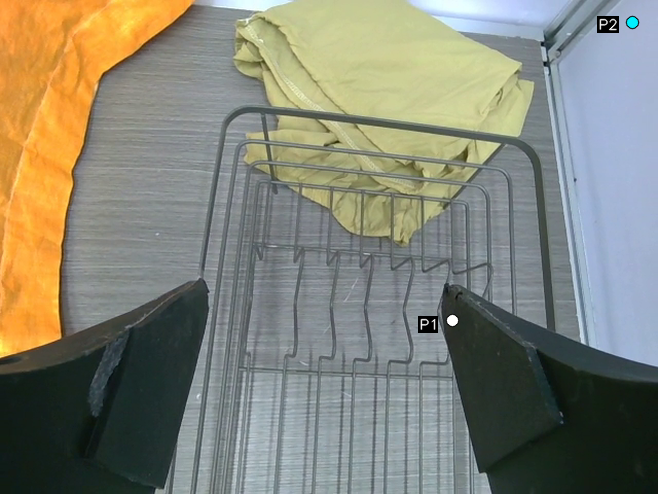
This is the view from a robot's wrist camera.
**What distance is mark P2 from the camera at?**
about 41.3 cm

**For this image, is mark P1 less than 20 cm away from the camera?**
yep

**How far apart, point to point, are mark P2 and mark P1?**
about 46.4 cm

